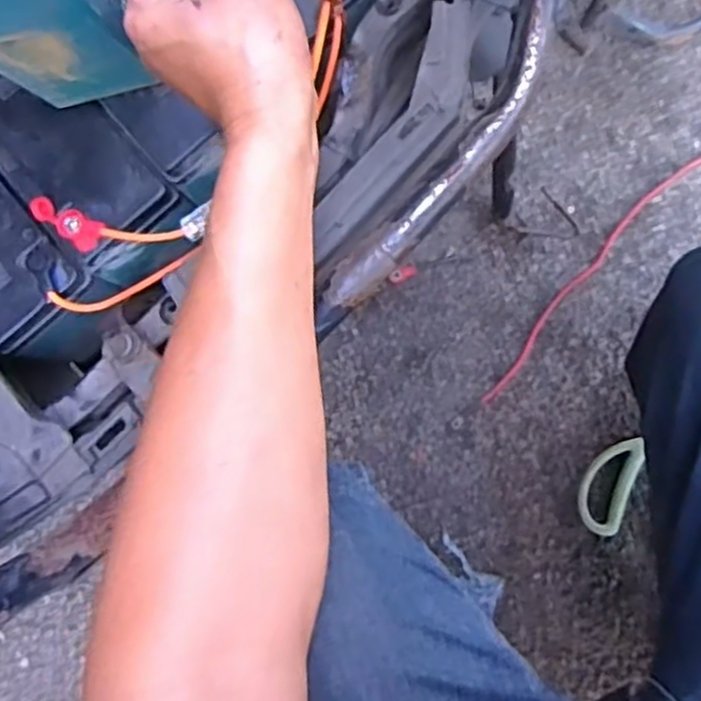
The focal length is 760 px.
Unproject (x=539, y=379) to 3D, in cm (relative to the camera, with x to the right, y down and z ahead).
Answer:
(19.1, 2.6, 76.1)

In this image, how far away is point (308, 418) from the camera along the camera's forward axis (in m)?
0.332

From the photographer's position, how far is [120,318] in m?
0.461

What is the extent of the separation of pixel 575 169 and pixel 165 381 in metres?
0.593

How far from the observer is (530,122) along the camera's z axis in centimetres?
78.0

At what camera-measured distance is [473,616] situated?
423 mm

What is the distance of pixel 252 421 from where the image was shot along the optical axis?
311mm

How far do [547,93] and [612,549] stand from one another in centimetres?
46.7

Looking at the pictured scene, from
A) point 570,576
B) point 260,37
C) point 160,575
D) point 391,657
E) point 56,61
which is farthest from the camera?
point 570,576

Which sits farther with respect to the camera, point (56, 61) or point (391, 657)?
point (56, 61)

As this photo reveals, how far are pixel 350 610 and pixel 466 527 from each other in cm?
41.4

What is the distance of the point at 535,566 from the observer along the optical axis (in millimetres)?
750

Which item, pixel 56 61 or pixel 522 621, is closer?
pixel 56 61

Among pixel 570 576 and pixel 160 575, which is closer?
pixel 160 575

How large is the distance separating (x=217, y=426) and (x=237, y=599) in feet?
0.206

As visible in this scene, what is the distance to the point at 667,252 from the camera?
0.757 m

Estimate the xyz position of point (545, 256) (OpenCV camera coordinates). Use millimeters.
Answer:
(204, -101, 771)

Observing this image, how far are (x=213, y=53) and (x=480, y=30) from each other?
0.258m

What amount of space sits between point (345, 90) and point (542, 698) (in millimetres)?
357

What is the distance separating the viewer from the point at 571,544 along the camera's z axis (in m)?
0.749

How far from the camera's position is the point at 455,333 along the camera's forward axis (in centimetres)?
77.9

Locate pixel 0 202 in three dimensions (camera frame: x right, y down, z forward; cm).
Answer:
(-22.3, -9.7, 48.8)

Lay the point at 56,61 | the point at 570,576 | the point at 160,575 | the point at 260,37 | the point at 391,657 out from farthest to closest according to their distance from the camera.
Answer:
the point at 570,576 > the point at 56,61 > the point at 391,657 > the point at 260,37 > the point at 160,575
